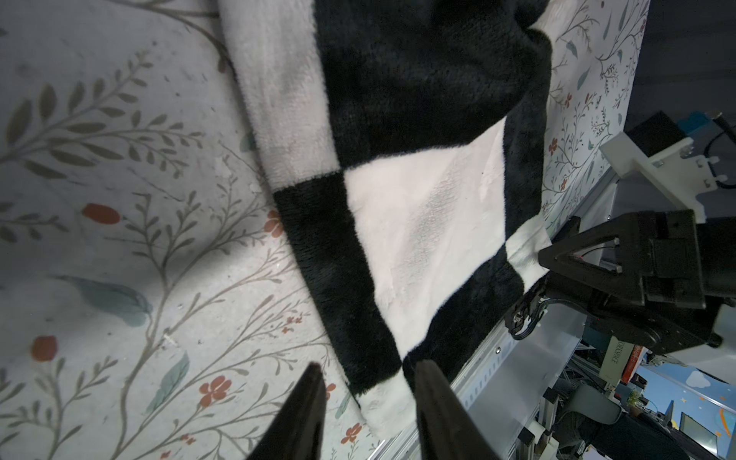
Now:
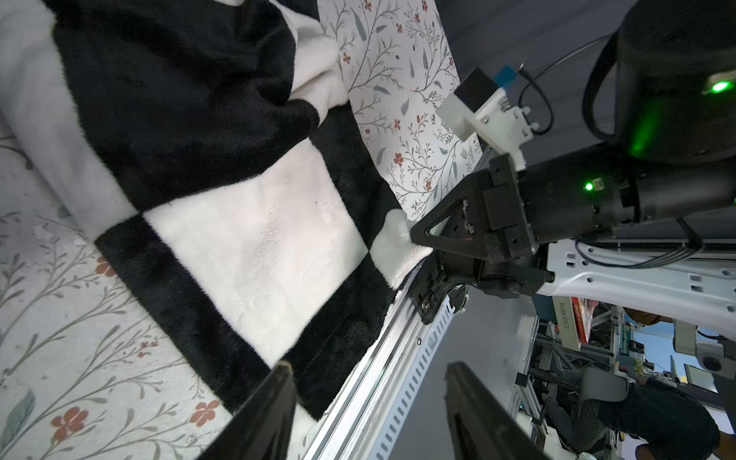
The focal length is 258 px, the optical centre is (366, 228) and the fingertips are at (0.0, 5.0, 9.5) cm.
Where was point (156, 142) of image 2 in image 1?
[396, 66]
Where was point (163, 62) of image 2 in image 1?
out of view
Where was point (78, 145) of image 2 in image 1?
[300, 50]
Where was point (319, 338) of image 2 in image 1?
[439, 331]
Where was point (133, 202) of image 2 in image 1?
[338, 153]
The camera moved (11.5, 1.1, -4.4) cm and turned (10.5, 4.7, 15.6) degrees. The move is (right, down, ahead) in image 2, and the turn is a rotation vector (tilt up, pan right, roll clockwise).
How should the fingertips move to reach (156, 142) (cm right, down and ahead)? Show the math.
In image 1: (396, 66)
Lens distortion: small
Corrected for the turn = (396, 66) rotated by (-10.5, -4.7, -15.6) degrees = (339, 126)
Disparity in x = 339 − 156 = 183 px
Pixels from centre = 339 − 366 = -27 px
Depth = (focal length × move right − pixels from centre × move ahead) ÷ disparity = (258 × 11.5 − (-27) × (-4.4)) ÷ 183 = (2967 − 118.8) ÷ 183 = 2848.2 ÷ 183 = 15.6 cm
Right of the camera ≈ -12.8 cm
Down from the camera ≈ -4.9 cm
From the fingertips = (right, down, depth) − fingertips = (-12.8, -4.9, 15.6) − (0.0, 5.0, 9.5) = (-12.8, -9.9, 6.1) cm
Between the fingers? no
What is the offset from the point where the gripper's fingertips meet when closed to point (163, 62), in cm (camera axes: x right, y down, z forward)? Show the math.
In image 1: out of view, so can't triangulate
Depth by eye ≈ 17.1 cm
Right of the camera ≈ -13.5 cm
Down from the camera ≈ -10.4 cm
From the fingertips = (right, down, depth) − fingertips = (-13.5, -10.4, 17.1) − (0.0, 5.0, 9.5) = (-13.5, -15.4, 7.6) cm
Between the fingers? no
